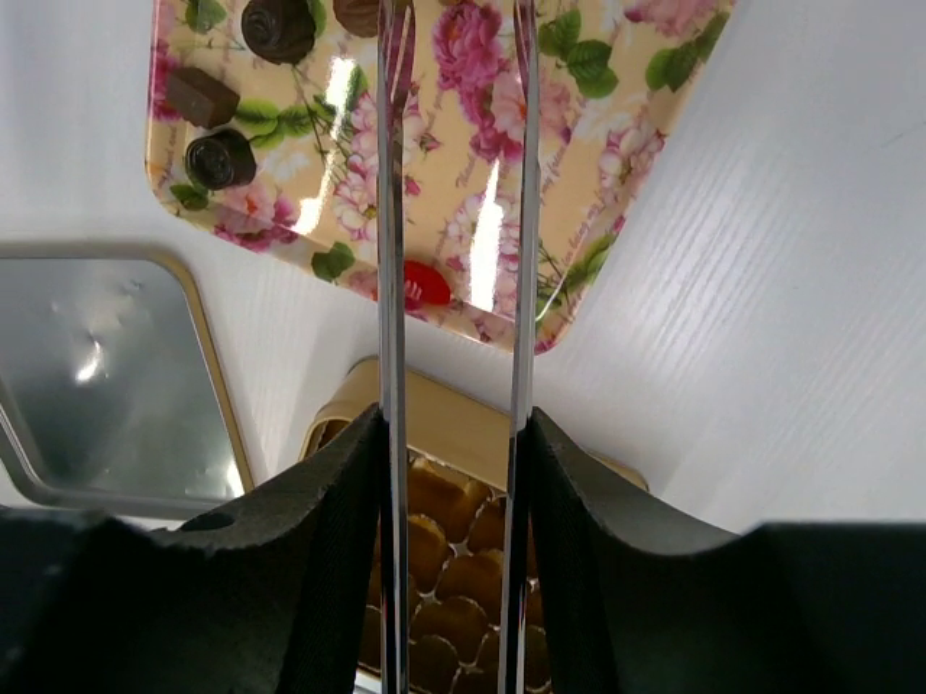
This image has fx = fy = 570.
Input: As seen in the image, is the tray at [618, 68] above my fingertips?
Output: yes
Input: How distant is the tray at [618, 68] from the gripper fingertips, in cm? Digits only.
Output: 15.9
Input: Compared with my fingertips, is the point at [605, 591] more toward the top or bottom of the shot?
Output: bottom
